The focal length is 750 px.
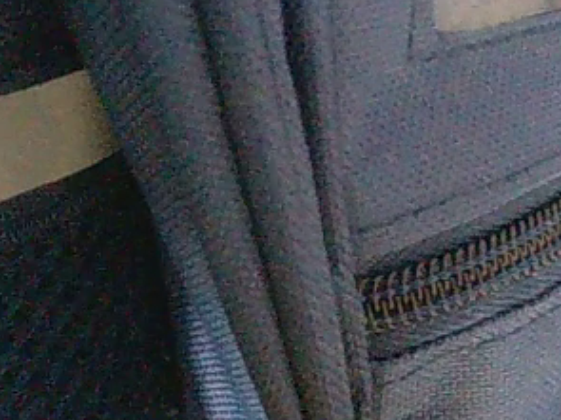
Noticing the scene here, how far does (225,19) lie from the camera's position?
7.1 centimetres

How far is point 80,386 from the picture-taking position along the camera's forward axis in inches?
3.77

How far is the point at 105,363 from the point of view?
0.097 meters

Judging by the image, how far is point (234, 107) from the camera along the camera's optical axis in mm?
72

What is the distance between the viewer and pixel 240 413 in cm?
9.2

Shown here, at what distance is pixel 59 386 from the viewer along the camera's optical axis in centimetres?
9.5

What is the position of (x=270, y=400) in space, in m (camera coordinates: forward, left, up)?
(0.077, 0.001, -0.020)

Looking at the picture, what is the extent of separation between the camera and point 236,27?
0.071 meters

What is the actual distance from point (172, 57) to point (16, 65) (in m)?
0.026

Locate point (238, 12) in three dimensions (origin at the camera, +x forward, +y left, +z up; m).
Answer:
(0.071, 0.004, 0.019)

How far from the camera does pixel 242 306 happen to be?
0.075 metres

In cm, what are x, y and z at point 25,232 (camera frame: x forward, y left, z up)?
(9.1, 3.0, -0.3)

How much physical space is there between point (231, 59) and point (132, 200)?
32 mm

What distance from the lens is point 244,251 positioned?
0.075 metres
